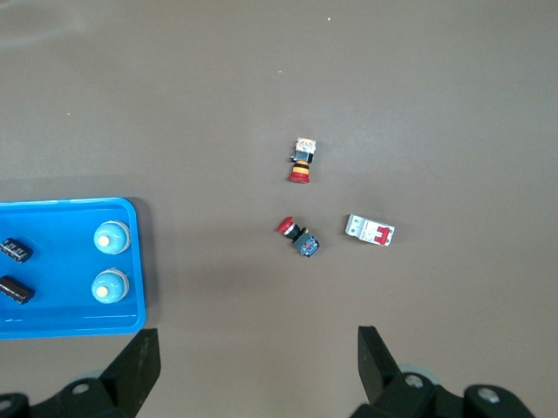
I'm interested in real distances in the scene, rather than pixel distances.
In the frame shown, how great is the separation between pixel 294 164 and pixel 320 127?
83mm

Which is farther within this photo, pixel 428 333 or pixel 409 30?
pixel 428 333

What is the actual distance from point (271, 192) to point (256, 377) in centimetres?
37.5

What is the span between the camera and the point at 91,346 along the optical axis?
0.682m

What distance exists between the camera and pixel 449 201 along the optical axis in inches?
24.93

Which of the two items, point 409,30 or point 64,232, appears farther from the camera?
point 64,232

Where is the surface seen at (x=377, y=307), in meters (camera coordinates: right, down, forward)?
(0.188, 0.191, 0.657)

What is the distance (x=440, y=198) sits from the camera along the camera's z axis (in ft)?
2.076

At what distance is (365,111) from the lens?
0.621 meters

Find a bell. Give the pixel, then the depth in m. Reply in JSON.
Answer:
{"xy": [112, 236], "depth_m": 0.614}

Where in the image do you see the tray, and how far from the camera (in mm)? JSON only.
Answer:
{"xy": [70, 325], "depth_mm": 658}

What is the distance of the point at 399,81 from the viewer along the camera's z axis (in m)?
0.613

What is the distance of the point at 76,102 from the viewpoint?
632 mm

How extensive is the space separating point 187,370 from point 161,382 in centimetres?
6.2

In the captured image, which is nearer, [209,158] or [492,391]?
[492,391]

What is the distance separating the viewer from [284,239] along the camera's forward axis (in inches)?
25.51

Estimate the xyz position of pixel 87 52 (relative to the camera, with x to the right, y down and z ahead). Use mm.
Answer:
(-360, -294, 622)

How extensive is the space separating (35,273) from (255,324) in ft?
1.475

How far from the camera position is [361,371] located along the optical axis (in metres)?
0.144
